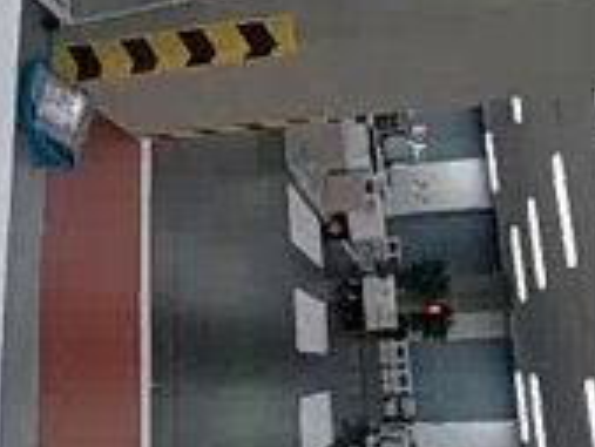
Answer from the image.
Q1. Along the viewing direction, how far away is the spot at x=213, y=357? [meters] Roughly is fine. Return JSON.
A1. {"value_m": 4.2}

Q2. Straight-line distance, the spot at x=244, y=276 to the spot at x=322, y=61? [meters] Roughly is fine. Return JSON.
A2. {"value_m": 2.8}

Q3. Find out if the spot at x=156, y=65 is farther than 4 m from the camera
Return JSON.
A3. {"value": false}

